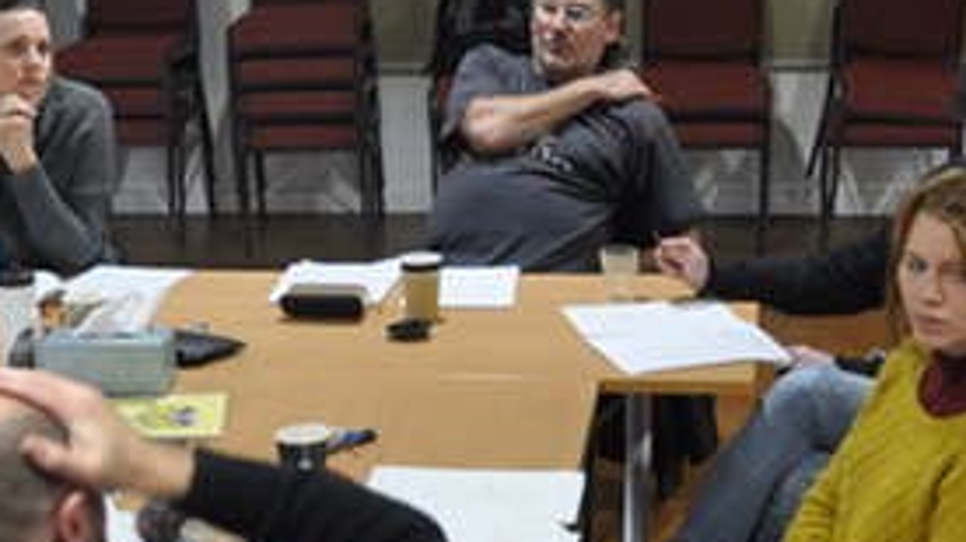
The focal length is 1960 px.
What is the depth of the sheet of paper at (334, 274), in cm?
425.0
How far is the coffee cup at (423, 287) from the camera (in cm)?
389.5
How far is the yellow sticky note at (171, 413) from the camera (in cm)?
335.0
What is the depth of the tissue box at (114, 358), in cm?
346.7
